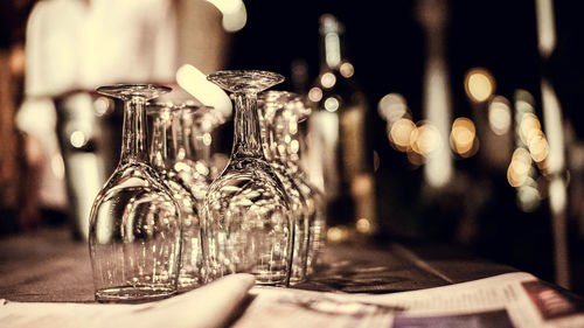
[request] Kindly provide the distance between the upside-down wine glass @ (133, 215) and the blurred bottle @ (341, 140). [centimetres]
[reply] The distance is about 56.5 centimetres.
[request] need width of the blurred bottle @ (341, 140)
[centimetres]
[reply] I'd say 8.3 centimetres.
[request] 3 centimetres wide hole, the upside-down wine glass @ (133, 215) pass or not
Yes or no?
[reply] No
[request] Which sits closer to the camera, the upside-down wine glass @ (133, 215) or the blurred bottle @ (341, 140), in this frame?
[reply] I'd say the upside-down wine glass.
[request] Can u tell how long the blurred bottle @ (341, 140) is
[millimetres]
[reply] About 313 millimetres, I think.
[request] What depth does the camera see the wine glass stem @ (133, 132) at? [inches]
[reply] 29.5 inches or so.
